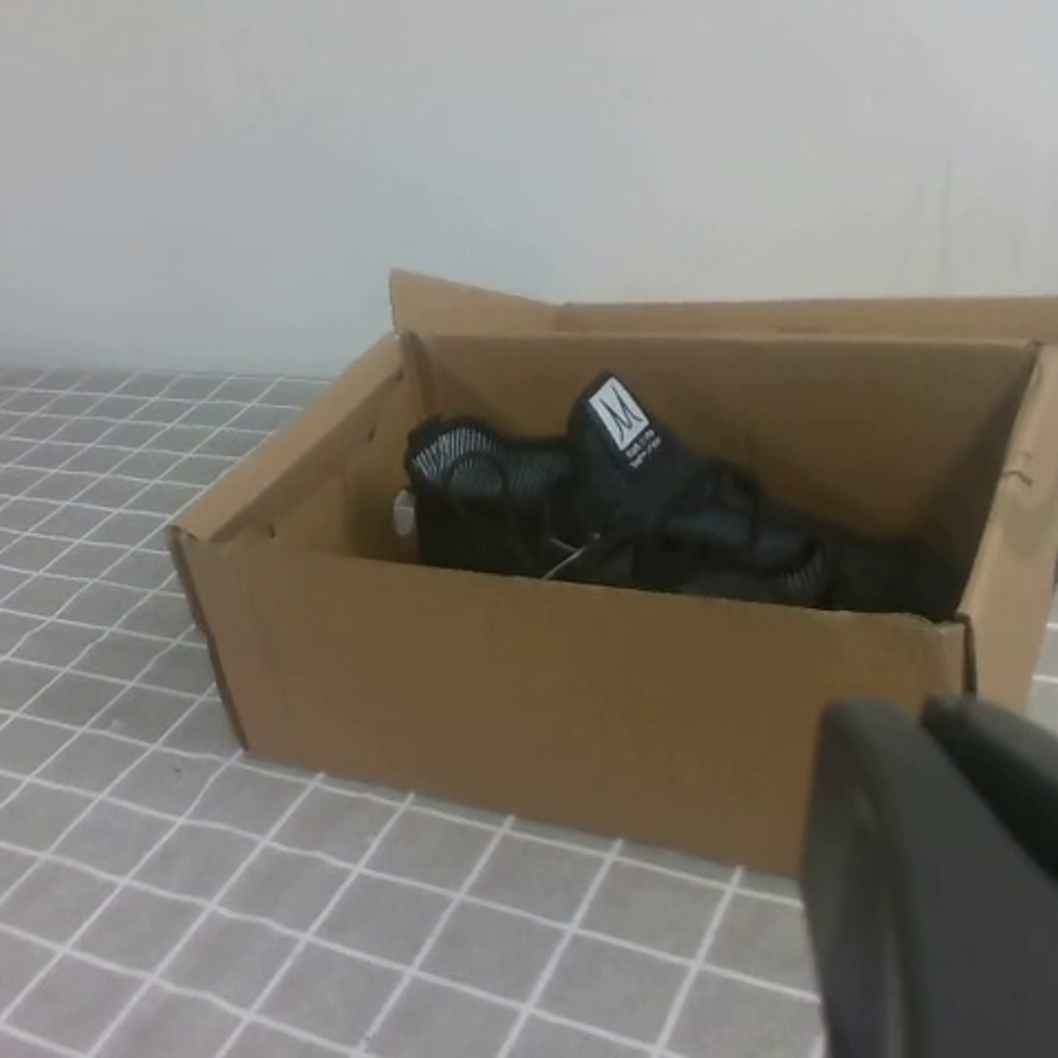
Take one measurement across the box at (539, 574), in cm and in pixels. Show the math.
Actual size ≈ 36.4 cm
Edges: (185, 584), (1057, 560)
Size in pixels = √((1057 − 185)² + (584 − 560)²) = 872 px
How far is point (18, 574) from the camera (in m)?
0.837
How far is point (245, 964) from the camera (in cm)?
51.6
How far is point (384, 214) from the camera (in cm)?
90.7
